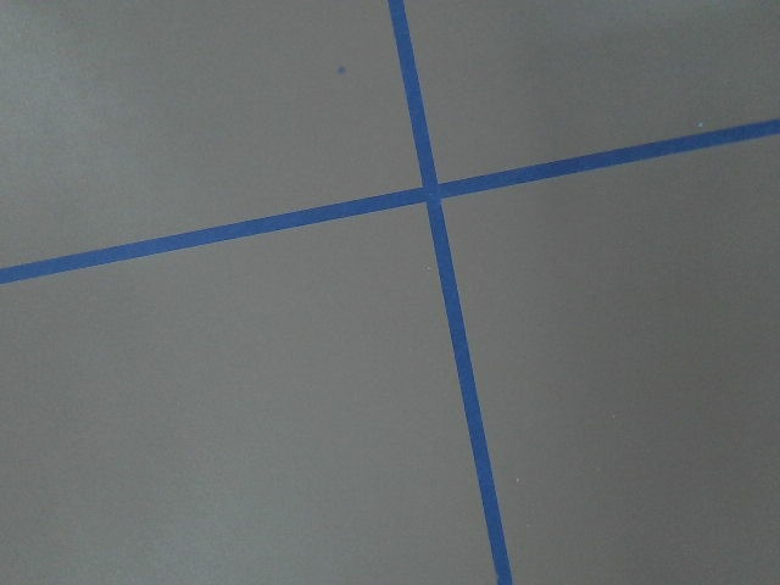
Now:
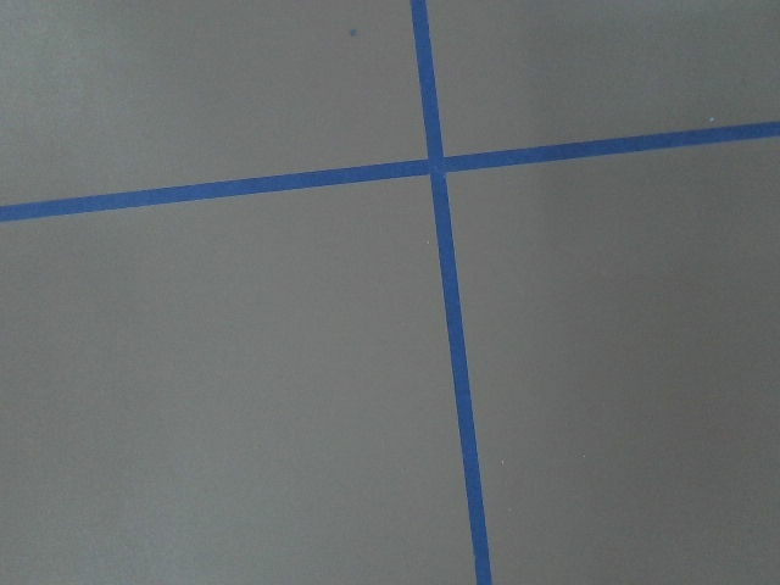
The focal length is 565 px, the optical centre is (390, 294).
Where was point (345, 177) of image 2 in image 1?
[343, 211]
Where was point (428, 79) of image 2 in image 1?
[417, 110]
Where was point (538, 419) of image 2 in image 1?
[551, 435]
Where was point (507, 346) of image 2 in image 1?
[515, 364]
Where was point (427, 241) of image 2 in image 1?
[428, 267]
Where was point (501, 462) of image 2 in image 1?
[518, 479]
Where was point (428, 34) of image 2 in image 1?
[413, 66]
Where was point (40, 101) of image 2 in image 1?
[48, 162]
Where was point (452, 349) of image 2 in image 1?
[461, 370]
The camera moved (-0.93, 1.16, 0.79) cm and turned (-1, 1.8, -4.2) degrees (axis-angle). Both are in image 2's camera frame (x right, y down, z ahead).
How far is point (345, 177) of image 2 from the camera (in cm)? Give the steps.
Same point in image 1: (343, 211)
Lens distortion: small
Without the rotation = (343, 211) rotated by (1, -1.8, 4.2) degrees = (332, 197)
Shift in y = 197 − 177 = 20 px
Pixels from centre = 197 − 294 = -97 px
Depth = (focal length × move down − pixels from centre × move ahead) ÷ shift = (565 × 1.16 − (-97) × 0.79) ÷ 20 = (655.4 − (-76.63)) ÷ 20 = 732.03 ÷ 20 = 36.6 cm
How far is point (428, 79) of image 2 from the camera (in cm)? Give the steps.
Same point in image 1: (417, 110)
Lens distortion: small
Without the rotation = (417, 110) rotated by (1, -1.8, 4.2) degrees = (413, 101)
Shift in y = 101 − 79 = 22 px
Pixels from centre = 101 − 294 = -193 px
Depth = (focal length × move down − pixels from centre × move ahead) ÷ shift = (565 × 1.16 − (-193) × 0.79) ÷ 22 = (655.4 − (-152.47)) ÷ 22 = 807.87 ÷ 22 = 36.7 cm
